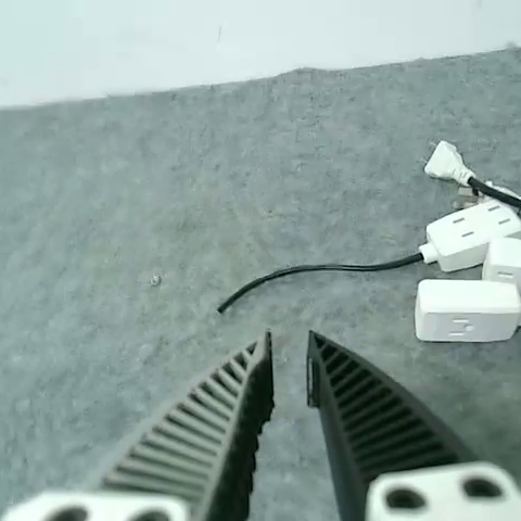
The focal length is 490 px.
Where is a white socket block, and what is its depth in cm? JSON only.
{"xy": [459, 238], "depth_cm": 27.8}
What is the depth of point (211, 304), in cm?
30.2
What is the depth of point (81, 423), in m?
0.27
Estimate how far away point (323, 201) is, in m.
0.34
